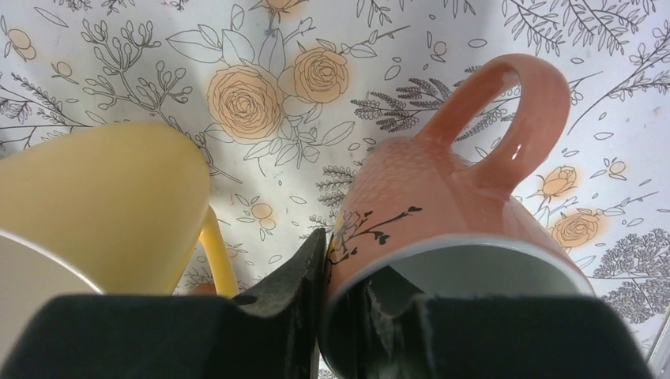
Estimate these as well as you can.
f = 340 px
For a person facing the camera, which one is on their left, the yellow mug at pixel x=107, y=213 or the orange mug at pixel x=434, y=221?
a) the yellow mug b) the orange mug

b

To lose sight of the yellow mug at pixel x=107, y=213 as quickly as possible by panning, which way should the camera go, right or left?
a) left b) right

b

